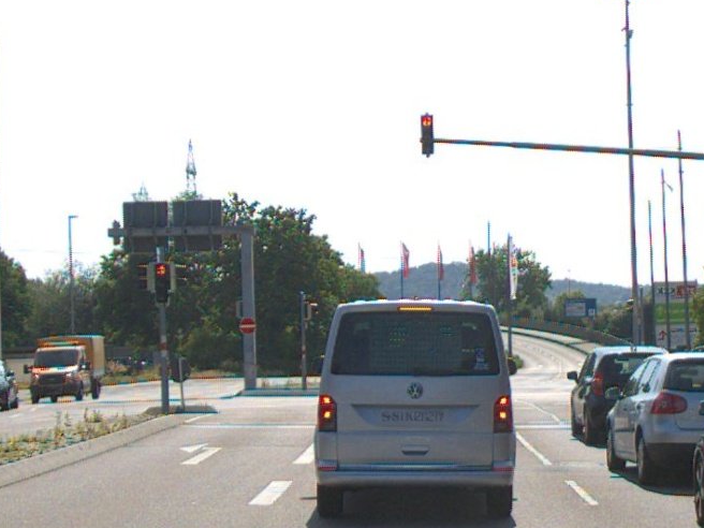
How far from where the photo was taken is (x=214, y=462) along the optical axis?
24446 millimetres

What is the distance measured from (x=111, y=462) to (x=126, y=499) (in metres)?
6.46

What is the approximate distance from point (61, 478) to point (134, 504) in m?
4.07

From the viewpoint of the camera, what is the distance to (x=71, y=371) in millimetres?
70833

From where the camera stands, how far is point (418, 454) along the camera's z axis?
15589 mm

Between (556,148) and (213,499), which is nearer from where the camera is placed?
(213,499)

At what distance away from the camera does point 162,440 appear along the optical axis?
1179 inches

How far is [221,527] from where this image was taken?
15.3m

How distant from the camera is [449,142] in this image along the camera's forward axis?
3818 cm

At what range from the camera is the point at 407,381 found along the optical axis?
15.6 m

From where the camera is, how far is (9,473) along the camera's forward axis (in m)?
20.4

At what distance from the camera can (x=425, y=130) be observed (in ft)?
124

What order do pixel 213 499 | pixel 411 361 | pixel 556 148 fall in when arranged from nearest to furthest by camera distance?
pixel 411 361, pixel 213 499, pixel 556 148

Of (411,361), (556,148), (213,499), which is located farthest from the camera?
(556,148)

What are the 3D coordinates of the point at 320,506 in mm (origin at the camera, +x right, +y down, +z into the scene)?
(-316, 2310, 17340)

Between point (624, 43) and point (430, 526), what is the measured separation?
51.5m

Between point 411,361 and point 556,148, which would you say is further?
point 556,148

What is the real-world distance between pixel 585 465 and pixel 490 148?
15.7 m

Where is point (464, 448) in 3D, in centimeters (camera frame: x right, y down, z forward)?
(101, 158, 1554)

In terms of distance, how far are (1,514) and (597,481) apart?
705 cm

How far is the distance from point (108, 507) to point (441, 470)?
12.3 ft

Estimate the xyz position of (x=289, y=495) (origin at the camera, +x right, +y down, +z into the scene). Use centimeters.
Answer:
(-68, 238, 1874)
